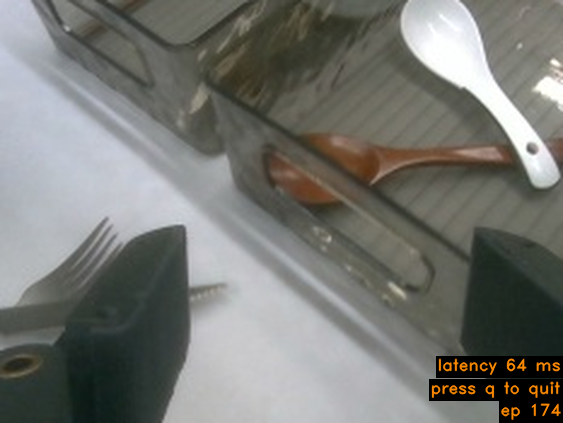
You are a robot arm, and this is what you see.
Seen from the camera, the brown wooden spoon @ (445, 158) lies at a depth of 261 mm.
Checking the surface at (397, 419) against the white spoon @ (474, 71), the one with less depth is the surface at (397, 419).
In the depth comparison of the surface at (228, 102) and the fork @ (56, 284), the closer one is the surface at (228, 102).
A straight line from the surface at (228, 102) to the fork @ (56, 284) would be 124 mm long.
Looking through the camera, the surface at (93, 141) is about 299 mm away.
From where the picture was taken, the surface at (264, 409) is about 216 mm away.
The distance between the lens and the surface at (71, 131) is 303 mm.
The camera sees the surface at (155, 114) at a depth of 293 mm.
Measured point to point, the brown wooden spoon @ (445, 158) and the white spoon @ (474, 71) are 61 mm apart.
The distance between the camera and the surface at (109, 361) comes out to 66 mm.
